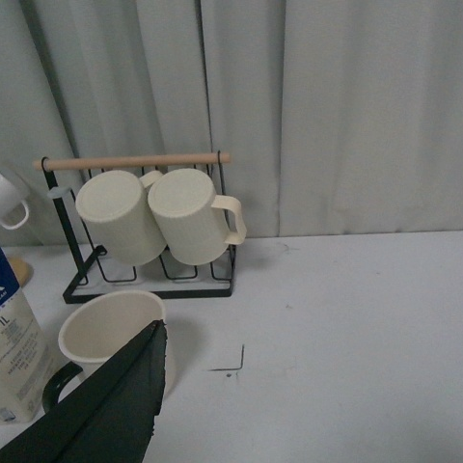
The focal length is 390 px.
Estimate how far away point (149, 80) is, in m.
0.483
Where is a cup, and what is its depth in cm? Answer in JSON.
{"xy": [186, 206], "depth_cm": 41.4}
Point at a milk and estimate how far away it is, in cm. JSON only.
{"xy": [11, 361], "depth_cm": 33.0}
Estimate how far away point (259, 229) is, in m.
0.619
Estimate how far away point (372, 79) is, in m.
0.488
